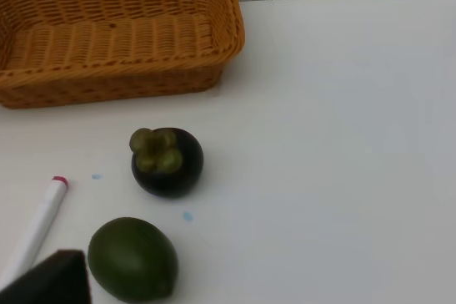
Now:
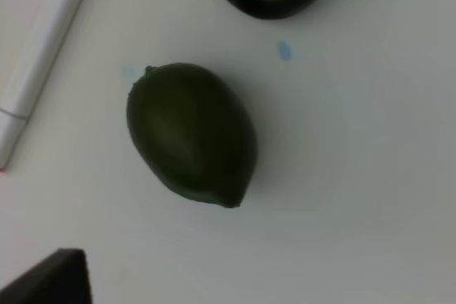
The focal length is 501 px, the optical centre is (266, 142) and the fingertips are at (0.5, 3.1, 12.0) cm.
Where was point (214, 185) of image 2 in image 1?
[154, 283]
